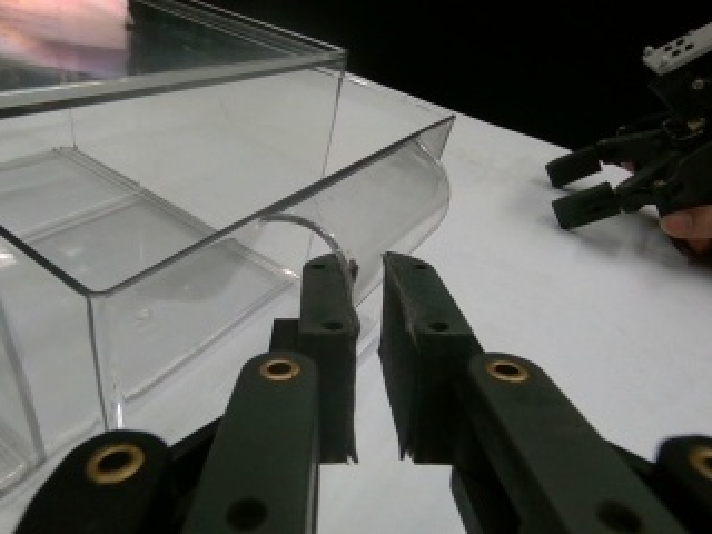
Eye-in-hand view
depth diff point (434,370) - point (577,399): -0.148 m
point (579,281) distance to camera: 0.314 m
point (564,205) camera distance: 0.362 m
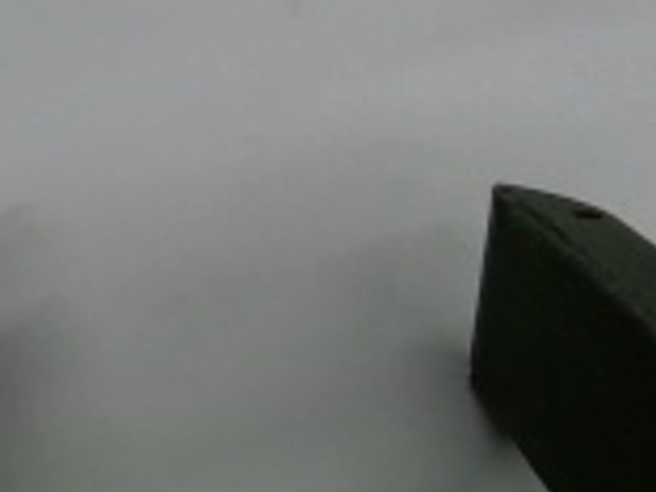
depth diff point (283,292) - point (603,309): 0.048 m
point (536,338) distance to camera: 0.094 m
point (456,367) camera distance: 0.116 m
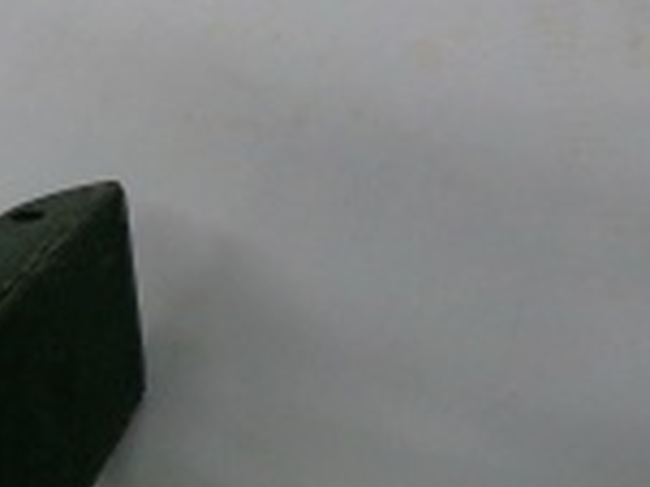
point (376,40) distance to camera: 0.126 m
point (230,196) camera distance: 0.118 m
